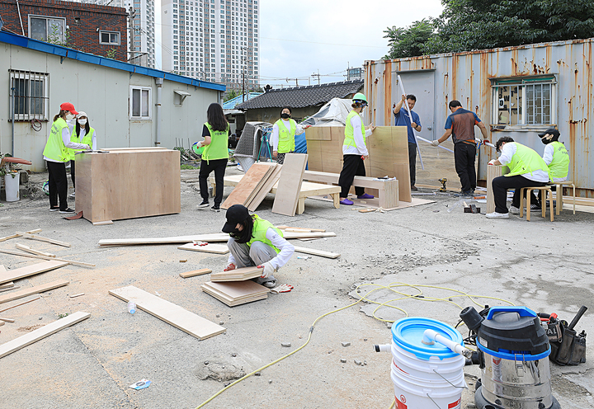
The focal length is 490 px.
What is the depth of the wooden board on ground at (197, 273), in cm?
541.0
